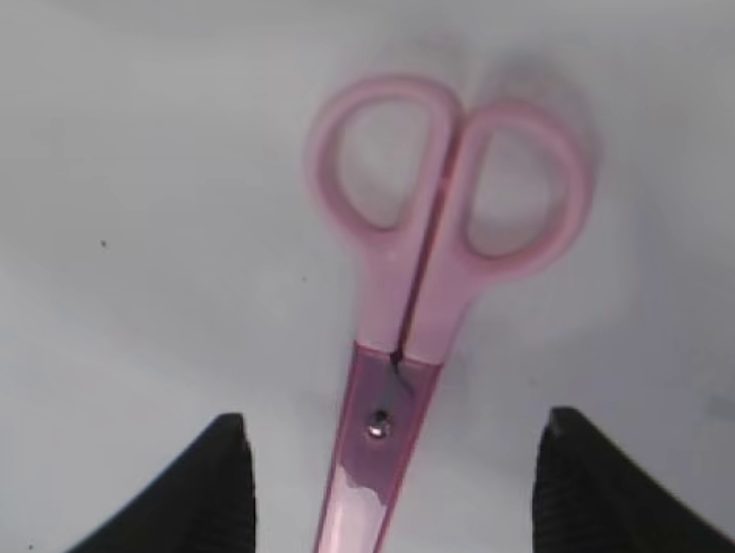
From the surface at column 502, row 182, how far is the pink plastic scissors @ column 417, row 304? Answer in centimetres.
Answer: About 3.0 centimetres
Tell me how far it is between the surface at column 54, row 13 and the surface at column 415, row 44. Answer in centimetres.
Answer: About 6.8 centimetres
From this vantage point, how far off is the pink plastic scissors @ column 417, row 304? Answer in centimetres.
Answer: About 15.4 centimetres
Can you see whether the surface at column 415, row 44 or the surface at column 167, row 322 is farther from the camera?
Answer: The surface at column 167, row 322
